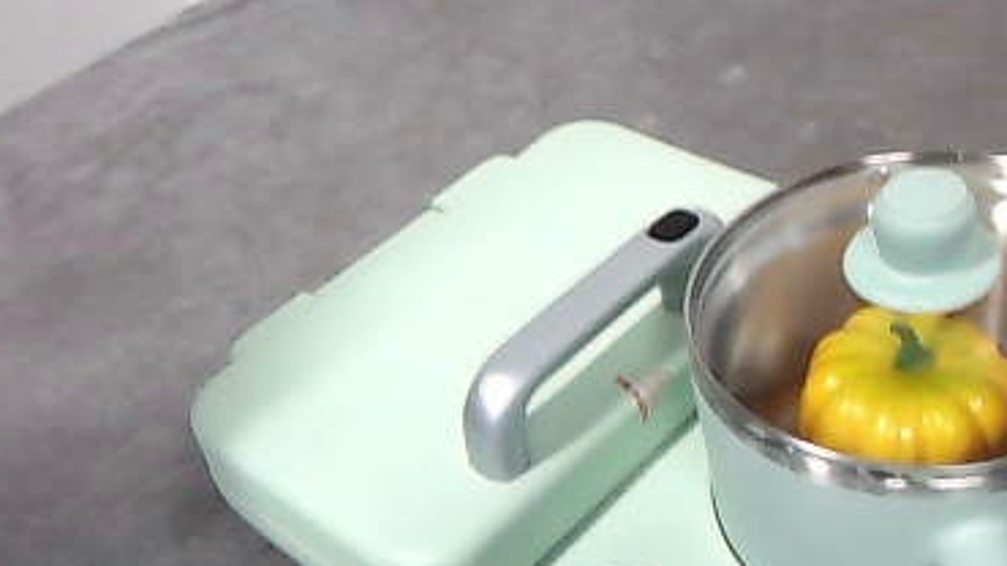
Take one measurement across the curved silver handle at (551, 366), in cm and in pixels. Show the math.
True size ≈ 13.2 cm
Edges: (469, 454), (699, 211)
Size in the image = sqrt((699 - 469)^2 + (454 - 211)^2) = 335 px
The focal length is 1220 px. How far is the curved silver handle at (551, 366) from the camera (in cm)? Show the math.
Distance from the camera = focal length * true size / size in the image = 1220 * 13.2 / 335 = 48.1 cm
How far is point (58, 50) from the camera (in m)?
1.49
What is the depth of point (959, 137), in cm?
70.5
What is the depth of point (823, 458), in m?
0.37
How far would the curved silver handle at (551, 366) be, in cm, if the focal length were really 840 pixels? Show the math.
Distance from the camera = focal length * true size / size in the image = 840 * 13.2 / 335 = 33.1 cm
